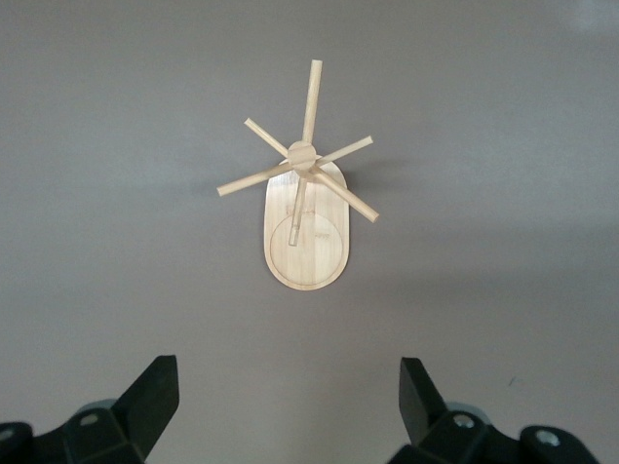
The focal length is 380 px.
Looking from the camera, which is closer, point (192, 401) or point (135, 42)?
point (135, 42)

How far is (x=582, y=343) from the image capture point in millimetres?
631

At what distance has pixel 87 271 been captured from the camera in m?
0.630

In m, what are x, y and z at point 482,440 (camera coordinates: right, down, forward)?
(0.045, 0.054, 0.097)

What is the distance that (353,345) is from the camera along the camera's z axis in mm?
638

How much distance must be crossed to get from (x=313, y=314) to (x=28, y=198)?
50.5 centimetres

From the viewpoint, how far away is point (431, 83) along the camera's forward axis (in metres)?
0.594

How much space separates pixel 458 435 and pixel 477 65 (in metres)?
0.625

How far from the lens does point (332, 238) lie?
0.610m

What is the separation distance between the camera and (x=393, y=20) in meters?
0.585

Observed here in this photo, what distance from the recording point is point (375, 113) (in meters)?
0.600

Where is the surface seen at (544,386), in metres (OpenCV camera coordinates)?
(0.406, 0.267, 0.640)

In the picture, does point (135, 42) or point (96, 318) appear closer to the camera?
point (135, 42)

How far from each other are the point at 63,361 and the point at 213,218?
0.364 meters

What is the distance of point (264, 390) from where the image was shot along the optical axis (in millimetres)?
649

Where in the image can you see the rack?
(304, 237)

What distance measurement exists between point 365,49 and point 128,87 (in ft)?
1.241
